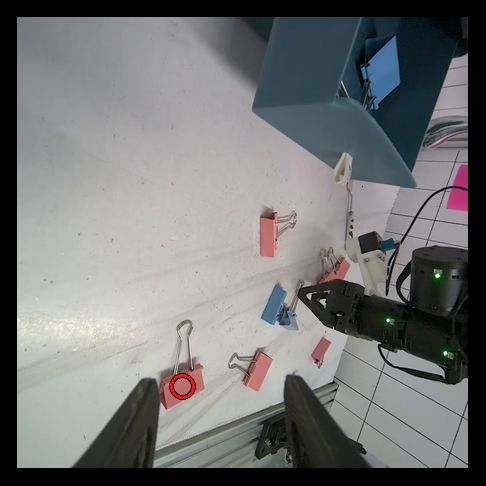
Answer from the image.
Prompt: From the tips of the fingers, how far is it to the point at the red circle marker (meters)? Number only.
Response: 0.211

